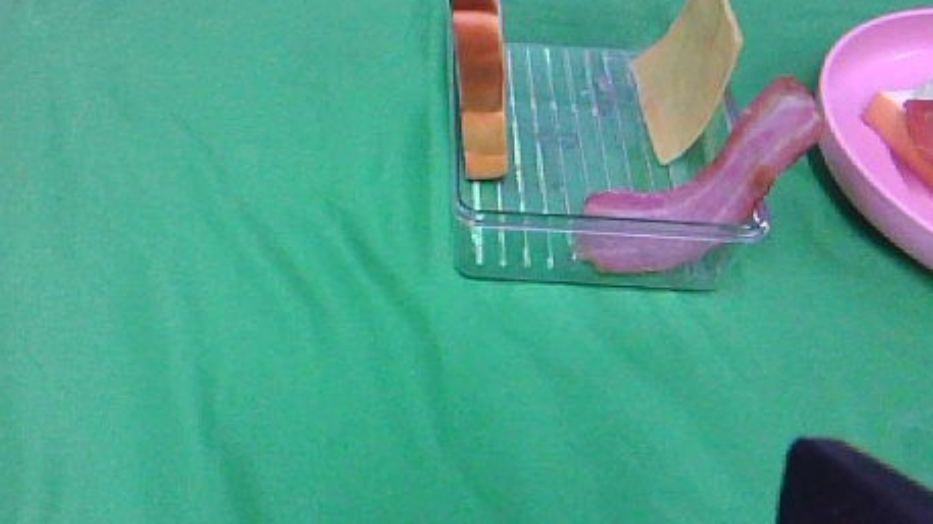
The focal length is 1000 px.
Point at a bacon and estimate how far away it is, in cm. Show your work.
Location: (782, 123)
Endpoints: (590, 262), (819, 117)
Size in the image = sqrt((819 - 590)^2 + (262 - 117)^2) = 271 px
Real size: about 11.2 cm
Distance from the camera = focal length * real size / size in the image = 1000 * 11.2 / 271 = 41.3 cm
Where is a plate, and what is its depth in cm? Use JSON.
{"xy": [905, 49], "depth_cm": 56.3}
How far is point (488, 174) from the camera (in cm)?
49.5
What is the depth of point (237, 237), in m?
0.47
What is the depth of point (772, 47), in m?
0.58
